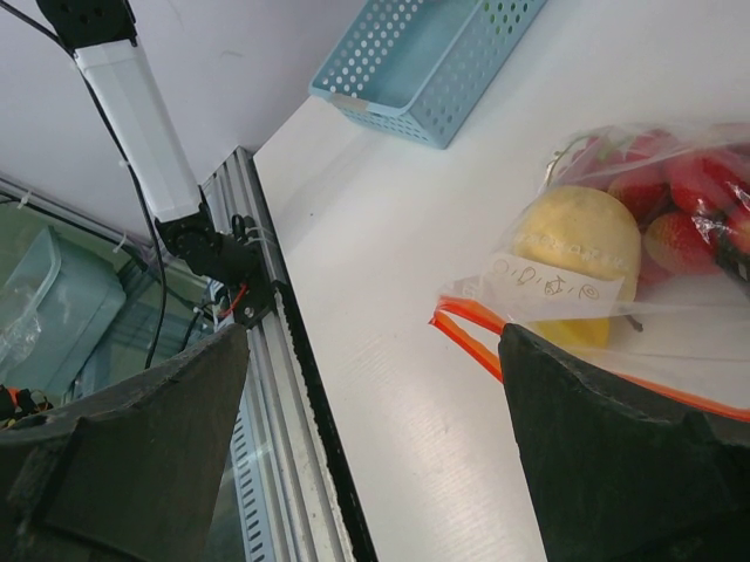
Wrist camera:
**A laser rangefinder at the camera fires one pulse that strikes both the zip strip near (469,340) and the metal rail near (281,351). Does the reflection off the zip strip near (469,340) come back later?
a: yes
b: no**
b

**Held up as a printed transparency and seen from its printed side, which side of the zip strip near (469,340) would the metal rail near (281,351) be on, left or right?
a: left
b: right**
a

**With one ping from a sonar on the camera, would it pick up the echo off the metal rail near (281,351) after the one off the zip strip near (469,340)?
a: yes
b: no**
a

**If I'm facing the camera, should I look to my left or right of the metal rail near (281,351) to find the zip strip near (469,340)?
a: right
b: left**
b

